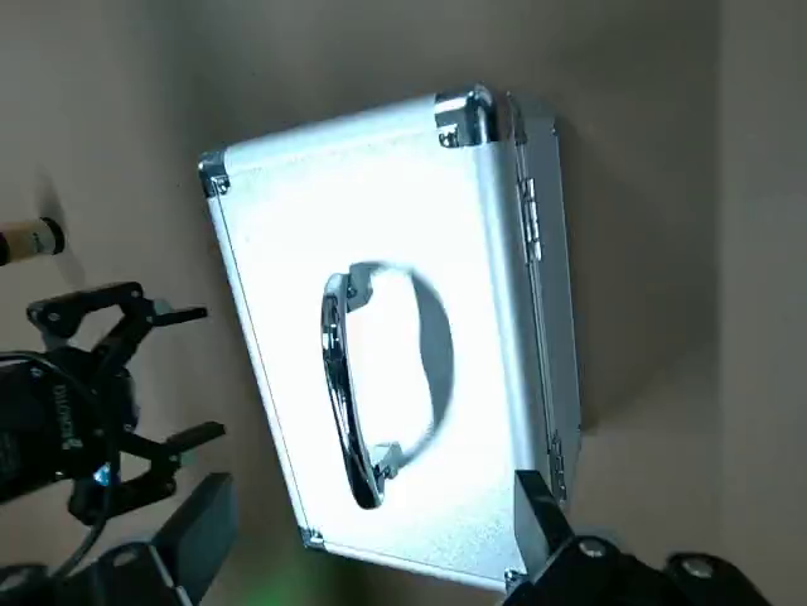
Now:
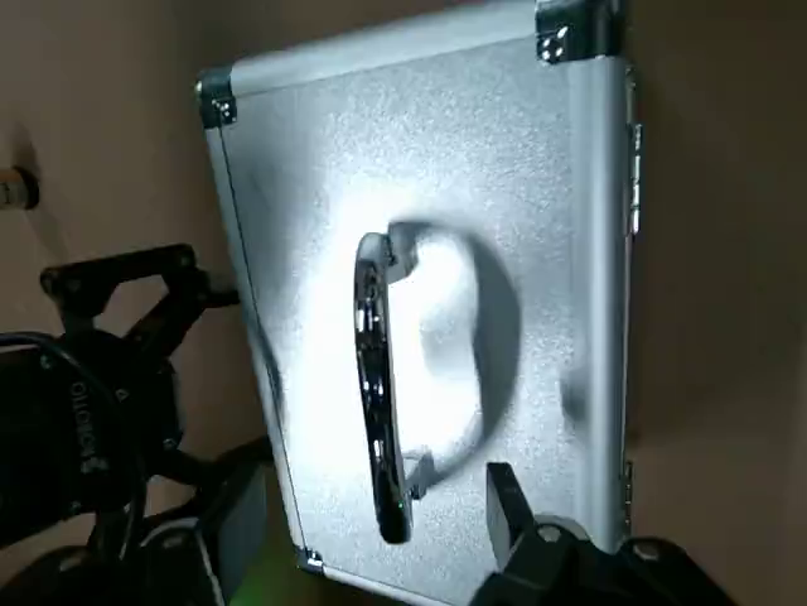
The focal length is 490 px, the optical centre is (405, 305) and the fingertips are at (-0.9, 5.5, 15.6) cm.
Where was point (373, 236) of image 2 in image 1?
[337, 276]
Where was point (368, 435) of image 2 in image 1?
[338, 431]
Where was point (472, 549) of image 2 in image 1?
[438, 516]
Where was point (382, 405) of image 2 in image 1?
[345, 407]
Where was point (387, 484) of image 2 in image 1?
[356, 466]
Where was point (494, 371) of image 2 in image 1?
[438, 376]
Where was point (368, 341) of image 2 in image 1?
[332, 357]
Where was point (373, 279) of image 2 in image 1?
[335, 309]
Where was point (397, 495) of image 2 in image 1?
[364, 473]
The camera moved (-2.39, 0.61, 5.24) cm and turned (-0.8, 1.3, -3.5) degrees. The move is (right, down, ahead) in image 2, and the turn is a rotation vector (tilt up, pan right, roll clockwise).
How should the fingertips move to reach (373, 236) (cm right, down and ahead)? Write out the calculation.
Match in image 1: (337, 276)
Lens distortion: small
Without the rotation = (337, 276) rotated by (0.8, -1.3, 3.5) degrees = (328, 265)
Shift in x = 328 - 373 = -45 px
Pixels from centre = 328 - 405 = -77 px
Depth = (focal length * move right - pixels from centre * move ahead) / shift = (490 * (-2.39) - (-77) * 5.24) / (-45) = (-1171.1 - (-403.48)) / (-45) = -767.62 / (-45) = 17.1 cm
Right of the camera = (x - centre x) * depth / focal length = (373 - 405) * 17.1 / 490 = -1.1 cm
Down from the camera = (y - centre y) * depth / focal length = (236 - 305) * 17.1 / 490 = -2.4 cm
From the fingertips = (right, down, depth) - fingertips = (-1.1, -2.4, 17.1) - (-0.9, 5.5, 15.6) = (-0.2, -7.9, 1.5) cm
If I closed now, would that point be between the fingertips? no
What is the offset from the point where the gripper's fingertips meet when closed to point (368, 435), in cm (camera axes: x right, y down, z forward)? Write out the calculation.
Match in image 1: (338, 431)
Lens distortion: small
Without the rotation = (338, 431) rotated by (0.8, -1.3, 3.5) degrees = (320, 420)
Shift in x = 320 - 368 = -48 px
Pixels from centre = 320 - 405 = -85 px
Depth = (focal length * move right - pixels from centre * move ahead) / shift = (490 * (-2.39) - (-85) * 5.24) / (-48) = (-1171.1 - (-445.4)) / (-48) = -725.7 / (-48) = 15.1 cm
Right of the camera = (x - centre x) * depth / focal length = (368 - 405) * 15.1 / 490 = -1.1 cm
Down from the camera = (y - centre y) * depth / focal length = (435 - 305) * 15.1 / 490 = 4.0 cm
From the fingertips = (right, down, depth) - fingertips = (-1.1, 4.0, 15.1) - (-0.9, 5.5, 15.6) = (-0.2, -1.5, -0.5) cm
If I closed now, would that point be between the fingertips? maybe
